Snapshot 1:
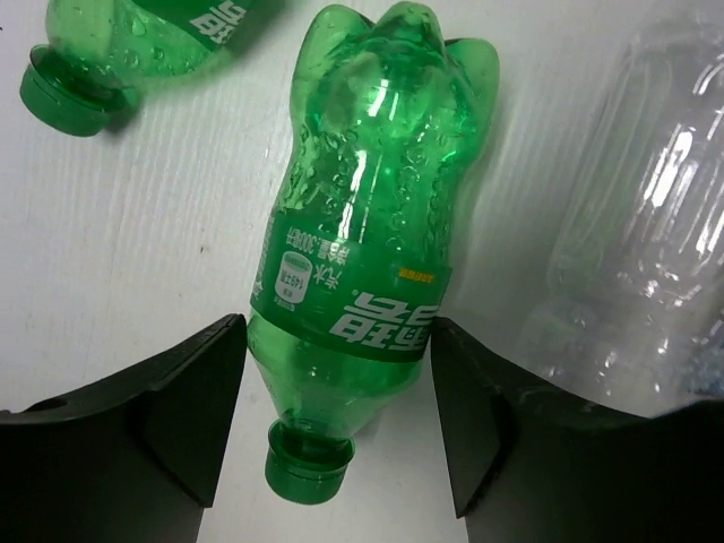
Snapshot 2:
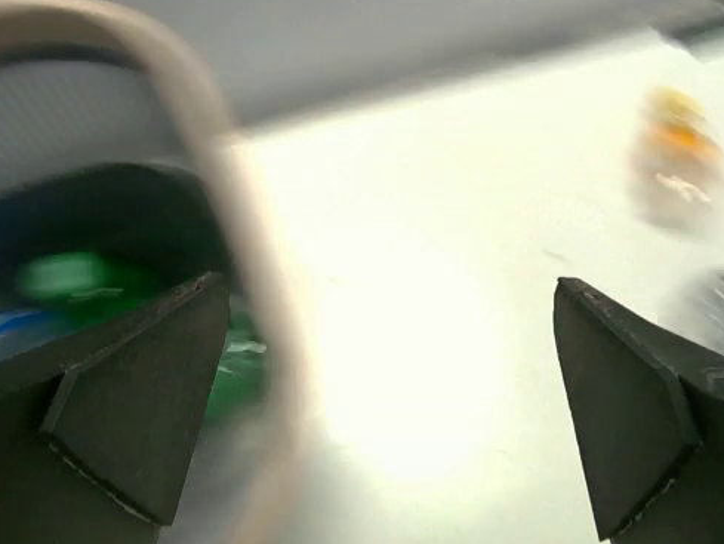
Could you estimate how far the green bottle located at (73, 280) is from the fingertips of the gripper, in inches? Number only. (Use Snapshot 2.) 11.2
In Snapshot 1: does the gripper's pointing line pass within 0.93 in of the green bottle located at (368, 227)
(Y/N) N.
